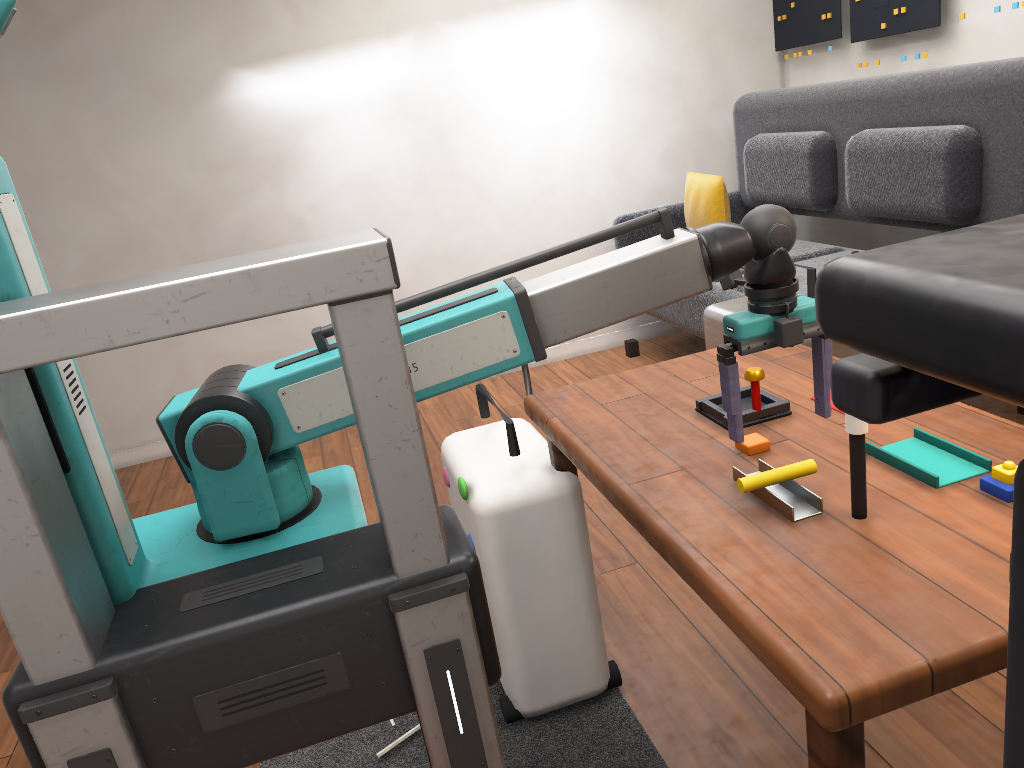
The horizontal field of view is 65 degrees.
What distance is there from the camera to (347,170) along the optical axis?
13.286 feet

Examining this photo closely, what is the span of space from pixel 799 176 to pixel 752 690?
8.442ft

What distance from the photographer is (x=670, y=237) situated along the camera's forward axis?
1019mm

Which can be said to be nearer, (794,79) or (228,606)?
(228,606)

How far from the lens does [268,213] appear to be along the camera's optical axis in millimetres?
4003

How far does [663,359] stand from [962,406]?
296.6 cm

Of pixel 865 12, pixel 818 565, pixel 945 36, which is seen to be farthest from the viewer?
pixel 865 12

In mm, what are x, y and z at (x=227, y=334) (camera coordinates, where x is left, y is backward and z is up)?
(1459, -4105, 254)

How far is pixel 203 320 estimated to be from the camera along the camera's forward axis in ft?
2.30

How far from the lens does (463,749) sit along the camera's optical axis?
0.88 m

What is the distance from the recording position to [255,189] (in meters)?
3.96

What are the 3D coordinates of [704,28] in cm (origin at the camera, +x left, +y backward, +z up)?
(-104.6, -435.0, 193.1)

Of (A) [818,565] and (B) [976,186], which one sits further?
(B) [976,186]

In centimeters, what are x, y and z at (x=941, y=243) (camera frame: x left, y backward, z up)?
(-26.9, -50.2, 8.8)

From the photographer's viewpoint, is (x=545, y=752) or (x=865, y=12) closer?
(x=545, y=752)

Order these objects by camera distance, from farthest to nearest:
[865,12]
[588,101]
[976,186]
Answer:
[588,101] > [865,12] > [976,186]

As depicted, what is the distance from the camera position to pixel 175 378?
4094 millimetres

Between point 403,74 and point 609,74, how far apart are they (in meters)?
1.10

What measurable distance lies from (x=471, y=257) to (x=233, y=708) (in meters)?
3.68

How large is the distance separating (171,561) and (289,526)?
0.462 feet

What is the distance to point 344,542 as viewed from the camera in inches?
35.88

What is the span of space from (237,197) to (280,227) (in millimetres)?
244

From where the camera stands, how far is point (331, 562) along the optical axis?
0.87 meters
